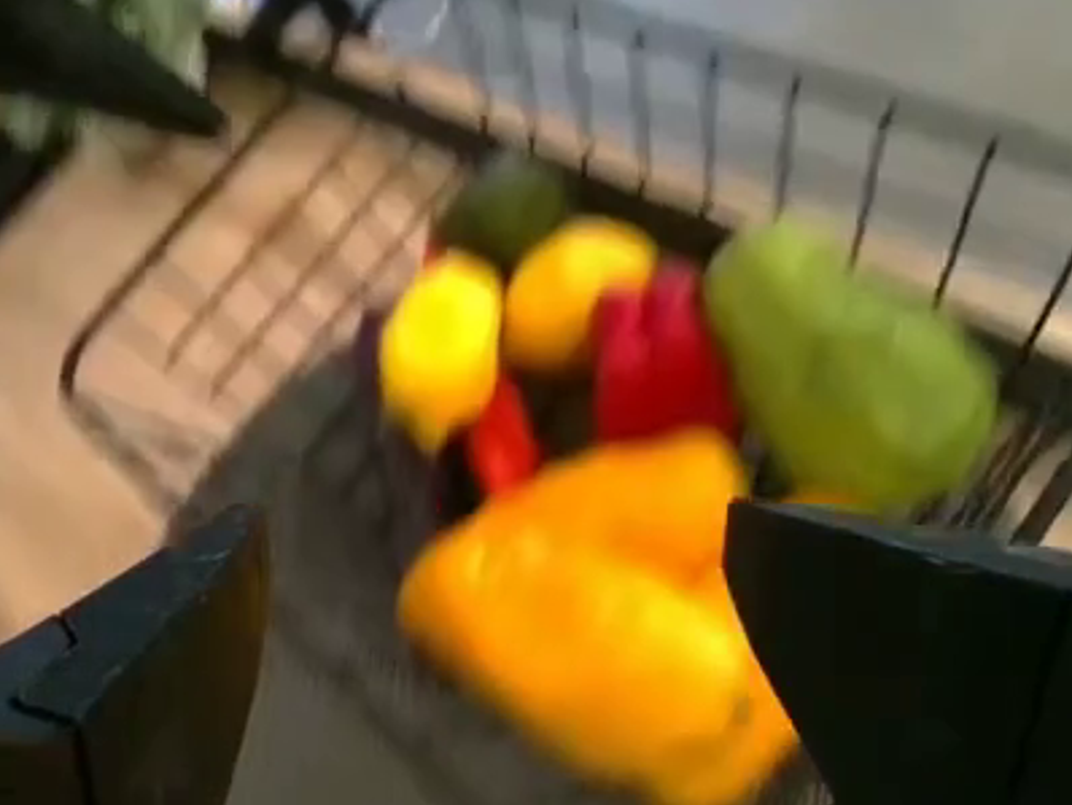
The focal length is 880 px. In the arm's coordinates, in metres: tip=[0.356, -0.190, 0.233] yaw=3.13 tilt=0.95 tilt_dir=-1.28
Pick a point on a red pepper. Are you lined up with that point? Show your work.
Red pepper: pixel (663, 389)
Going straight down, the gripper lands at: (680, 726)
Offset right in the image ≈ 0.007 m
Offset up in the image ≈ 0.113 m
Image right, in the arm's axes = (cos(yaw), sin(yaw)) = (cos(3.13), sin(3.13)) = (-1.000, 0.012)
Image up, in the arm's axes = (-sin(yaw), cos(yaw)) = (-0.012, -1.000)
Move = offset right × image right + offset up × image up = 0.007 × (-1.000, 0.012) + 0.113 × (-0.012, -1.000) = (-0.008, -0.113) m
Goal = tip + move = (0.356, -0.190) + (-0.008, -0.113) = (0.348, -0.303) m
Length of the move = √((-0.008)² + (-0.113)²) = 0.113 m
Lined up (within 0.02 m)? 0.113 ≥ 0.02, so no
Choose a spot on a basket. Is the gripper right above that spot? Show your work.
Basket: pixel (707, 133)
Going straight down, the gripper lands at: (680, 726)
Offset right in the image ≈ 0.041 m
Offset up in the image ≈ 0.275 m
Image right, in the arm's axes = (cos(yaw), sin(yaw)) = (cos(3.13), sin(3.13)) = (-1.000, 0.012)
Image up, in the arm's axes = (-sin(yaw), cos(yaw)) = (-0.012, -1.000)
Move = offset right × image right + offset up × image up = 0.041 × (-1.000, 0.012) + 0.275 × (-0.012, -1.000) = (-0.044, -0.275) m
Goal = tip + move = (0.356, -0.190) + (-0.044, -0.275) = (0.312, -0.465) m
Length of the move = √((-0.044)² + (-0.275)²) = 0.278 m
Lined up (within 0.02 m)? 0.278 ≥ 0.02, so no
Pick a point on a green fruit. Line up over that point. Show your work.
Green fruit: pixel (507, 208)
Going straight down, the gripper lands at: (680, 726)
Offset right in the image ≈ -0.043 m
Offset up in the image ≈ 0.208 m
Image right, in the arm's axes = (cos(yaw), sin(yaw)) = (cos(3.13), sin(3.13)) = (-1.000, 0.012)
Image up, in the arm's axes = (-sin(yaw), cos(yaw)) = (-0.012, -1.000)
Move = offset right × image right + offset up × image up = -0.043 × (-1.000, 0.012) + 0.208 × (-0.012, -1.000) = (0.041, -0.209) m
Goal = tip + move = (0.356, -0.190) + (0.041, -0.209) = (0.397, -0.399) m
Length of the move = √(0.041² + (-0.209)²) = 0.213 m
Lined up before moving (within 0.02 m)? 0.213 ≥ 0.02, so no
